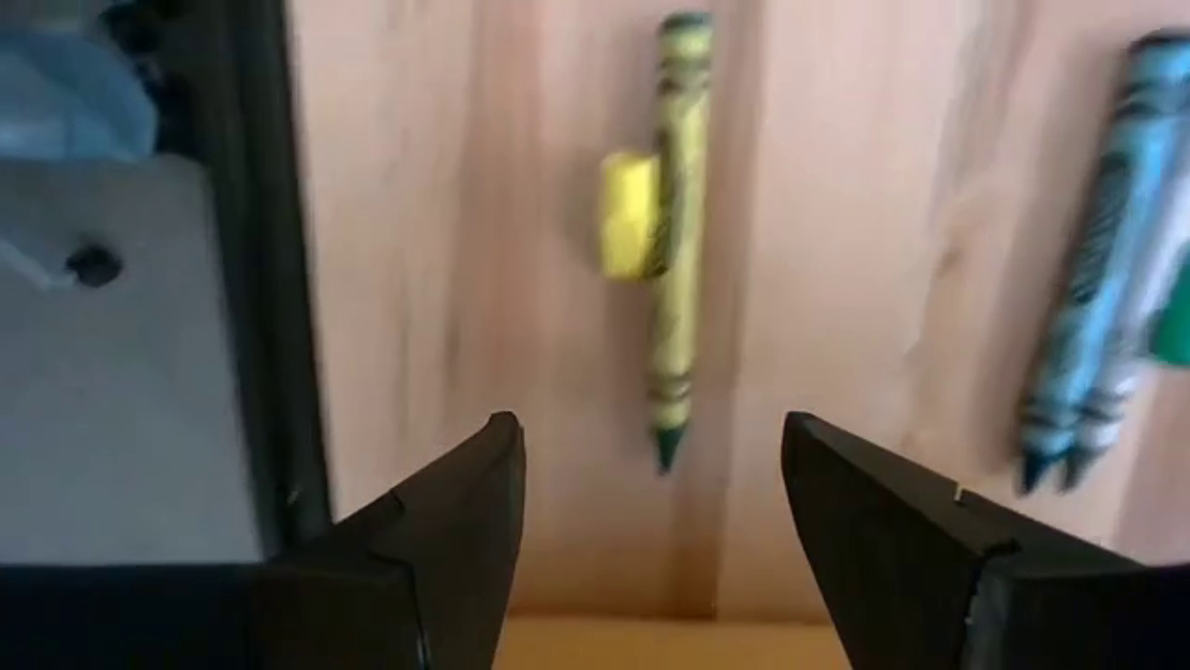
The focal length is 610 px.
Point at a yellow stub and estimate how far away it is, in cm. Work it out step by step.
Location: (629, 168)
Edges: (631, 153), (631, 278)
Apparent size = 278 - 153 = 125 px
Real size ~ 2.4 cm
Distance = focal length * real size / apparent size = 610 * 2.4 / 125 = 11.7 cm
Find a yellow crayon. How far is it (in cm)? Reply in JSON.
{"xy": [675, 252], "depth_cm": 11.9}
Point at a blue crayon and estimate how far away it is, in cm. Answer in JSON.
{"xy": [1142, 142], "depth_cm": 10.9}
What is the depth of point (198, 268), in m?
0.132
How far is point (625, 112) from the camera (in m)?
0.118
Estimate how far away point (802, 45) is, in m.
0.113
